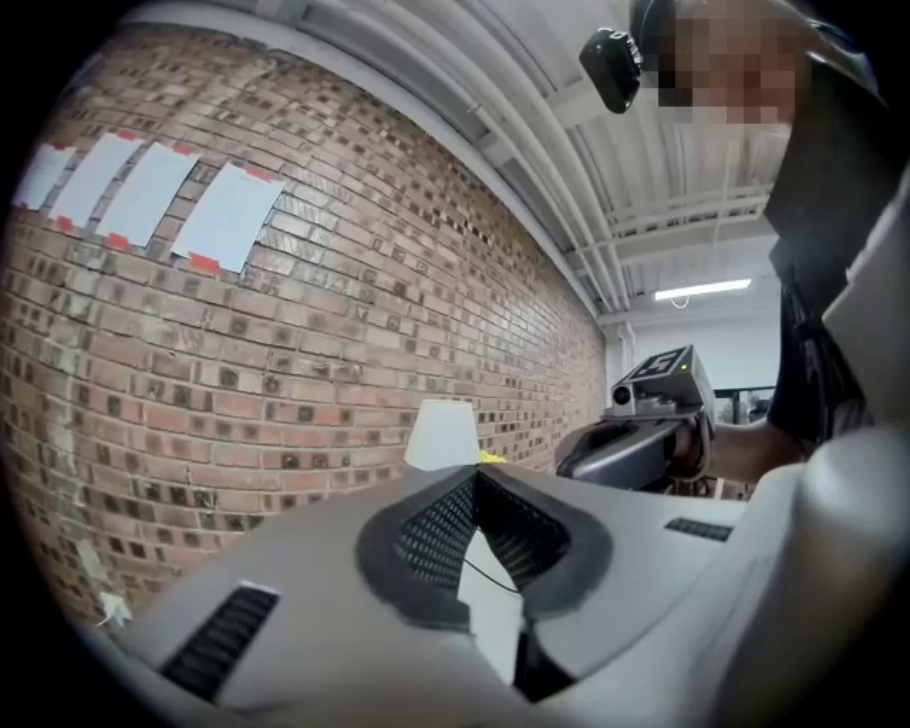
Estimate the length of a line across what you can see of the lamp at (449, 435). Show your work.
Actual span ≈ 17.2 cm
Edge pixels: (411, 435), (477, 435)
Span in pixels = 477 − 411 = 66 px
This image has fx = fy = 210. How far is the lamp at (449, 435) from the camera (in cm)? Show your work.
Distance = focal length × actual span ÷ span in pixels = 210 × 17.2 ÷ 66 = 54.7 cm
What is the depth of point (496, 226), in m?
1.15
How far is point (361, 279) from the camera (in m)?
0.59
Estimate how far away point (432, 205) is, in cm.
80.1
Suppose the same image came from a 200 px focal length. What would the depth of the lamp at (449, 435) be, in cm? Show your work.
Distance = focal length × actual span ÷ span in pixels = 200 × 17.2 ÷ 66 = 52.1 cm
